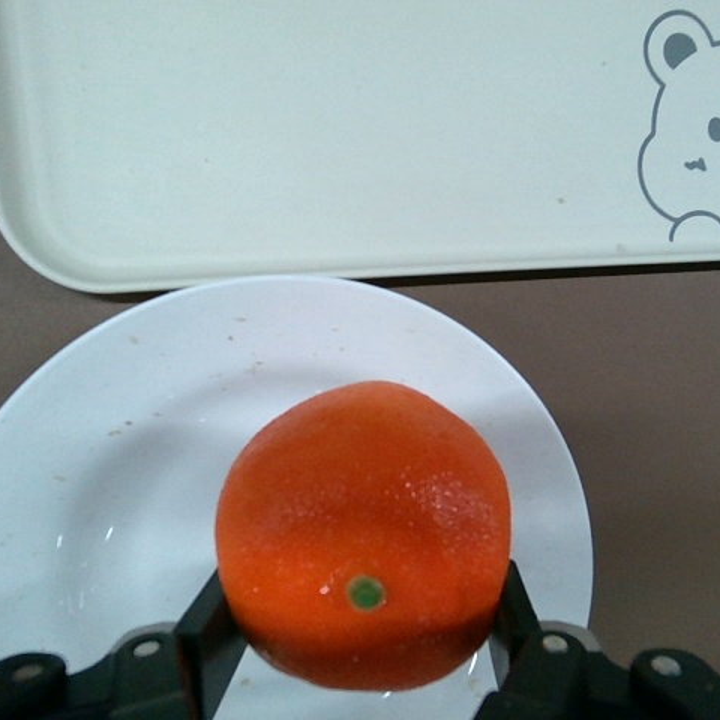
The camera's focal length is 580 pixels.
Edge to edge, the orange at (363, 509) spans 7 cm.
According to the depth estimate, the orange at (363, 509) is 12 cm from the camera.
